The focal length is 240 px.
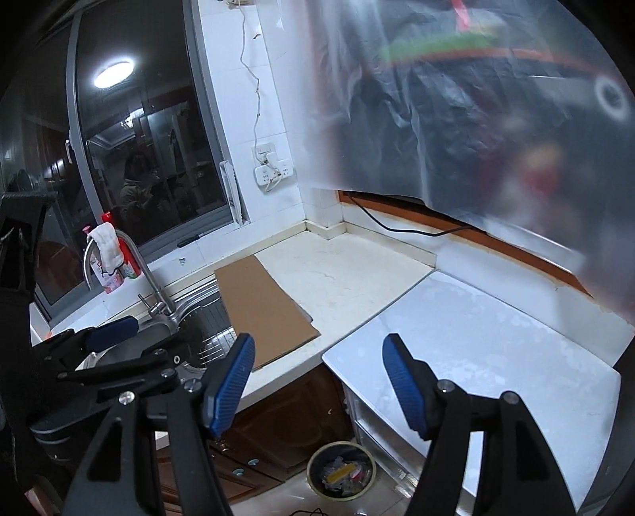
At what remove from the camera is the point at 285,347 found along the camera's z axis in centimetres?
47.8

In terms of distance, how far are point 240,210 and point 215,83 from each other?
490 mm

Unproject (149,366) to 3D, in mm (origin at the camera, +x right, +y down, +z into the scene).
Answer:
(-84, 47, 92)

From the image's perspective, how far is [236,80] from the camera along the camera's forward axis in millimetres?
607

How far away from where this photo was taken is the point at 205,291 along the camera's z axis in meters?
0.75

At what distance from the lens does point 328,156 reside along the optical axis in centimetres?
62.3

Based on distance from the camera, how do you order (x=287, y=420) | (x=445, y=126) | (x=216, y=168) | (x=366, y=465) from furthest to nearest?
(x=216, y=168) > (x=366, y=465) > (x=287, y=420) > (x=445, y=126)

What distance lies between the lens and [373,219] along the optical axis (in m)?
0.69

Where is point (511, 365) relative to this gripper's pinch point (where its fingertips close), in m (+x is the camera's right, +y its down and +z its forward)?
(0.358, 0.138, 0.190)

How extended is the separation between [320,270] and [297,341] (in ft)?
0.91

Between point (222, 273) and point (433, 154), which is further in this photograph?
point (222, 273)

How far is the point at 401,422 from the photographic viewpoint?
30.7cm

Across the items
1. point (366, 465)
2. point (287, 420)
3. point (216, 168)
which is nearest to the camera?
point (287, 420)

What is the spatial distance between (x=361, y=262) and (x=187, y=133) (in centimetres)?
81.2

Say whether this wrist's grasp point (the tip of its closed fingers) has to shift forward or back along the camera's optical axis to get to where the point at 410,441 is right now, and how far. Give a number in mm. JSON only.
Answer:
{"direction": "forward", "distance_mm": 147}

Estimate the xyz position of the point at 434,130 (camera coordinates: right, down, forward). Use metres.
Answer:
(0.230, -0.279, 0.379)

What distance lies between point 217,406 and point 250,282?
67.5cm

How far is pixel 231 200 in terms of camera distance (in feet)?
2.77

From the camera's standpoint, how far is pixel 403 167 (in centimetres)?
49.6

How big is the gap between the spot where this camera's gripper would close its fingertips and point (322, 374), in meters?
0.45

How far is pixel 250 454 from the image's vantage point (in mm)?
517

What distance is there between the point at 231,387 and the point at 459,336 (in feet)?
1.53

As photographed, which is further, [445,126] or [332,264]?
[332,264]

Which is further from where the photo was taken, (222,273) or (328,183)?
(222,273)

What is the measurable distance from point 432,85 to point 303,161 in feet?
1.46

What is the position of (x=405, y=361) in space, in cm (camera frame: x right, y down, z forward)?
(3.7, 3.8, 9.3)

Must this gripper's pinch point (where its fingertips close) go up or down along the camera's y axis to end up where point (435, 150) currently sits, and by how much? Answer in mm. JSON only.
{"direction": "up", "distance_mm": 280}
